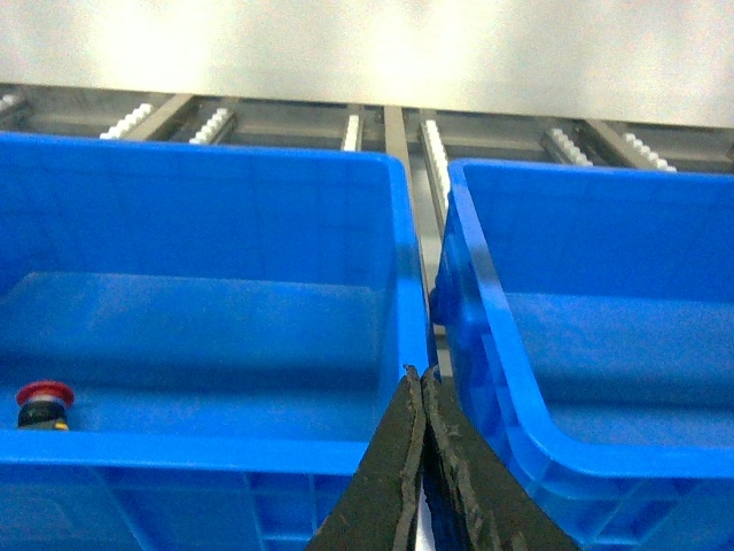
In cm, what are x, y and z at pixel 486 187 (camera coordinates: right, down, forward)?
(10.9, -9.9, 45.2)

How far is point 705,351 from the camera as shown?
0.49m

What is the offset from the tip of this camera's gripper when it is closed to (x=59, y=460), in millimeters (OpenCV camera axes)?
(-135, 45, 82)

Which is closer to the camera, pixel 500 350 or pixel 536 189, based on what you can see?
pixel 500 350

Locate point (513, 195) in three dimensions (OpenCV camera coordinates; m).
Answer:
(0.136, -0.093, 0.457)

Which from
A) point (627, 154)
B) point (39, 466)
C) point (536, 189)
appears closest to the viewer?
point (39, 466)

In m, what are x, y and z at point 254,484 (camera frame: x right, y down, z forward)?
(-0.054, 0.088, 0.206)

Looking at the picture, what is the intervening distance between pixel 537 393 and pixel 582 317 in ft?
1.08

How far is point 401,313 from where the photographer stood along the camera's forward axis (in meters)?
0.27

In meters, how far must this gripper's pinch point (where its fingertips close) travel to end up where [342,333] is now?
0.37

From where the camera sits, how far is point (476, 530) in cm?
6.4

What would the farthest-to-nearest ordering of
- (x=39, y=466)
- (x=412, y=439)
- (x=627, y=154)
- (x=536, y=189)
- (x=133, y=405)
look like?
(x=627, y=154)
(x=536, y=189)
(x=133, y=405)
(x=39, y=466)
(x=412, y=439)

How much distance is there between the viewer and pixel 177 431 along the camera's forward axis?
0.38 metres

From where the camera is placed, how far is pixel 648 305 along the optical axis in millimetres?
538

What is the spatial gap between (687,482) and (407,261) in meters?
0.19

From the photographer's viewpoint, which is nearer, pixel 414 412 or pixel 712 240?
pixel 414 412

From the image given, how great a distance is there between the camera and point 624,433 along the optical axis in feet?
1.36

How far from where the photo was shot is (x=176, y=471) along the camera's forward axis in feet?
0.65

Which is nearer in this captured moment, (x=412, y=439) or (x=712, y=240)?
(x=412, y=439)

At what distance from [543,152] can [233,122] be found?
0.67 meters

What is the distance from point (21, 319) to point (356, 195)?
1.177 feet

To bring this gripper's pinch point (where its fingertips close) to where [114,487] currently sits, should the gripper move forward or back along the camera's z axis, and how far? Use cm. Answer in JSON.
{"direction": "forward", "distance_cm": 10.3}

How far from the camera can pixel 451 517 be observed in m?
0.07

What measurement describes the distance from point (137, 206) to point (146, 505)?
1.085ft

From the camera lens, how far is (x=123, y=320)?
471mm

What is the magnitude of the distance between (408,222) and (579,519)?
0.734ft

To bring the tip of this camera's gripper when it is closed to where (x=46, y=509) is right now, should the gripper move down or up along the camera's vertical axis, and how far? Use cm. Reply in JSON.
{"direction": "down", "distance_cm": 8.4}
